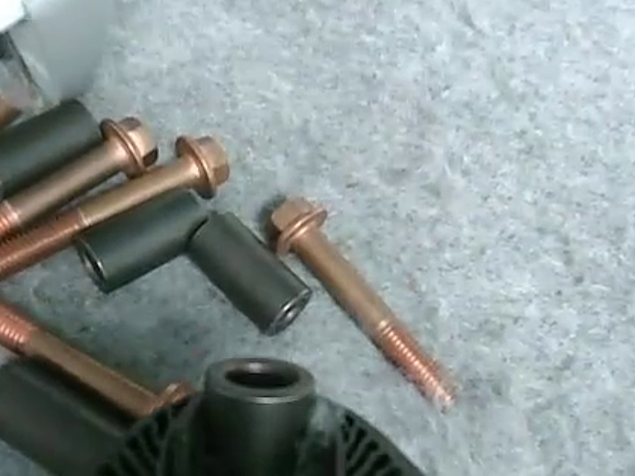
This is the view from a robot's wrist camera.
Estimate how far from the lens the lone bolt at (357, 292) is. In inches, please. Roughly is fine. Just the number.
7

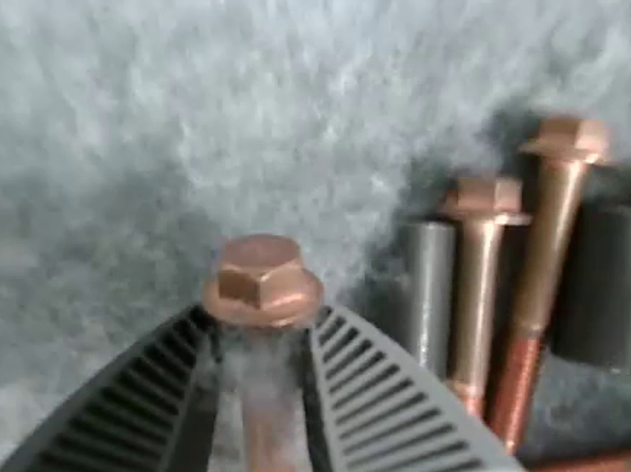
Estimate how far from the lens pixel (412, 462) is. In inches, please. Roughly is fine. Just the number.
3

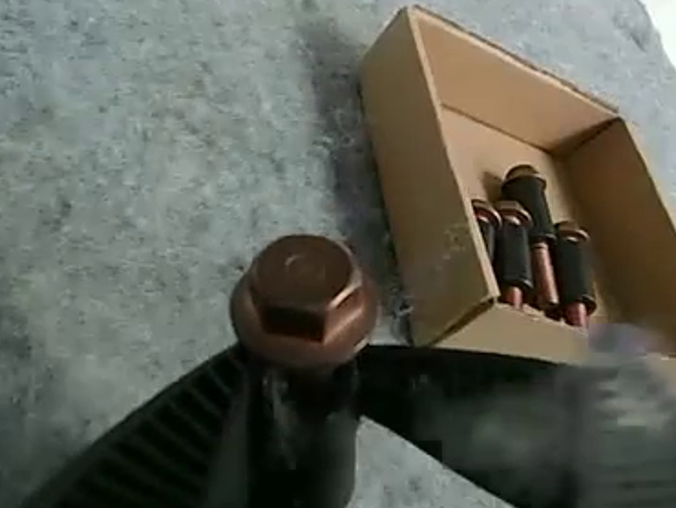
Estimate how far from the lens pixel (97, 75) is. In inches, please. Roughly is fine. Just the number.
11

